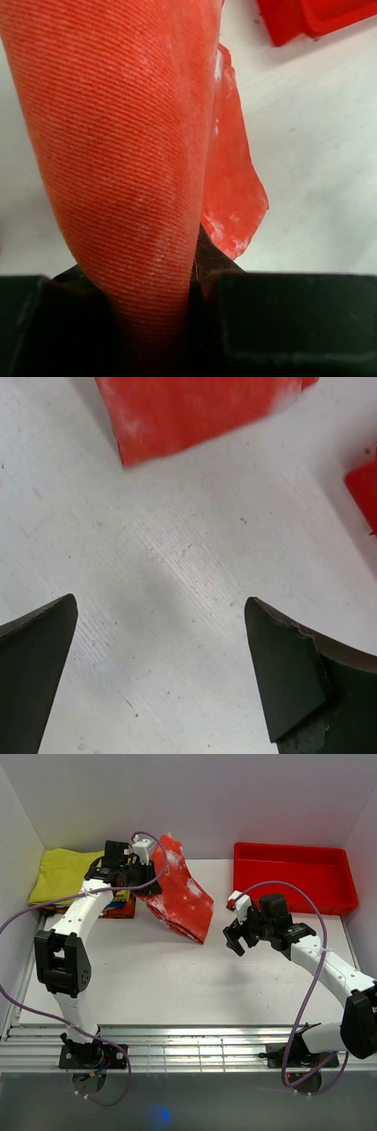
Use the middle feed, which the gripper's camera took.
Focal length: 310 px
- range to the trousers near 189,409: 26 cm
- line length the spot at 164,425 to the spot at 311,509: 15 cm
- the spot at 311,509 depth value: 29 cm
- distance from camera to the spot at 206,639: 28 cm
